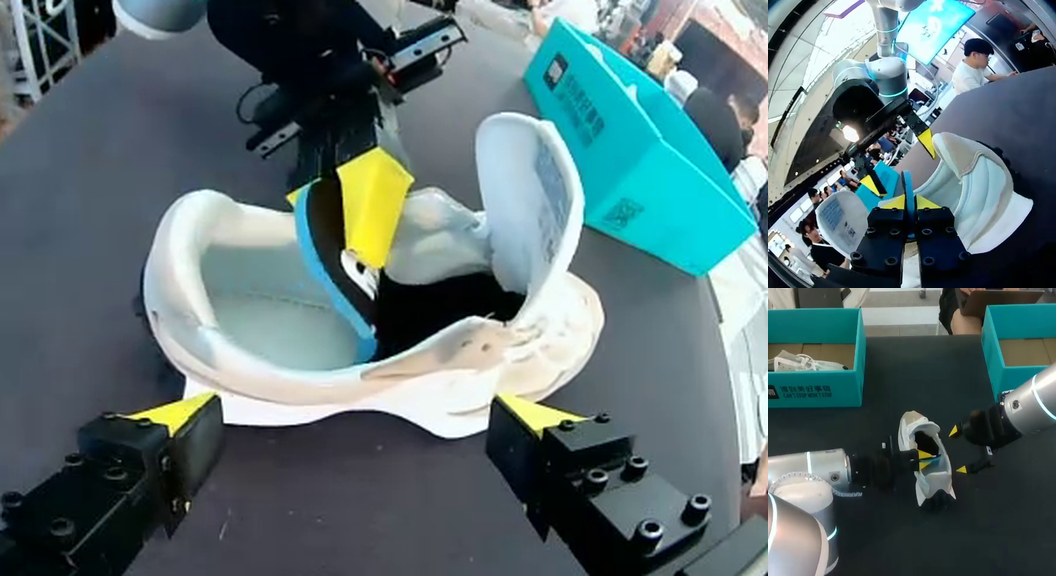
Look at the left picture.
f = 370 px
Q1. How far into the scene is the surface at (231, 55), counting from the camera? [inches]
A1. It's about 13.8 inches away.

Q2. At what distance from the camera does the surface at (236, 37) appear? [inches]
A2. I'd say 5.4 inches.

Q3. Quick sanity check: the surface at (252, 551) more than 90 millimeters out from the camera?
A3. Yes.

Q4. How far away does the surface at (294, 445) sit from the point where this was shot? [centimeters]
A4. The camera is 19.1 centimeters from the surface at (294, 445).

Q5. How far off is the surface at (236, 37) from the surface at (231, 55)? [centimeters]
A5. Roughly 28.7 centimeters in a straight line.

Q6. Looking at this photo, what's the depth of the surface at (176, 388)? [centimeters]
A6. 18.3 centimeters from the camera.

